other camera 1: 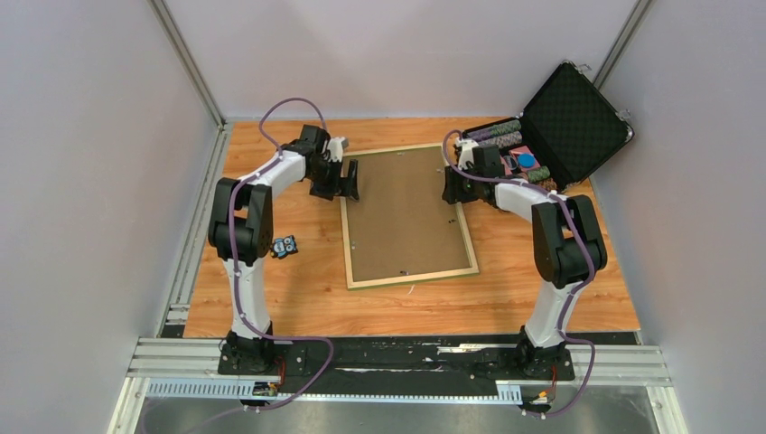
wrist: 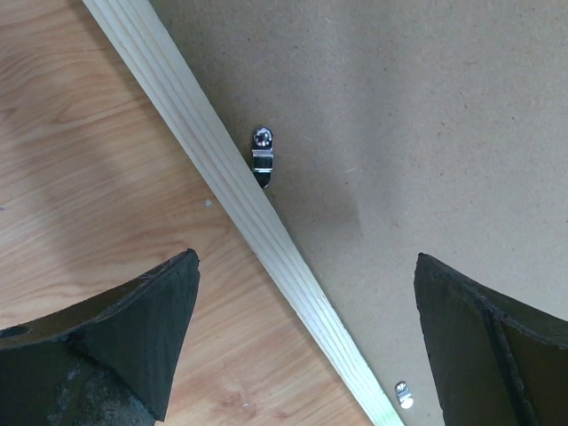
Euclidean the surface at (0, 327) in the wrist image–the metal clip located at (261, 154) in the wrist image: 0.119 m.
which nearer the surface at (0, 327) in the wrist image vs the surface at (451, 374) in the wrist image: The surface at (451, 374) in the wrist image.
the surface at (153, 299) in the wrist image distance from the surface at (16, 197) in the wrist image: 0.068 m.
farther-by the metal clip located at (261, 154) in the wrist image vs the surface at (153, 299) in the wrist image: 0.035 m.
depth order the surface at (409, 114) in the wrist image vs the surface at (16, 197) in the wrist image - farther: The surface at (409, 114) in the wrist image.
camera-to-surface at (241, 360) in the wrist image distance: 0.195 m.
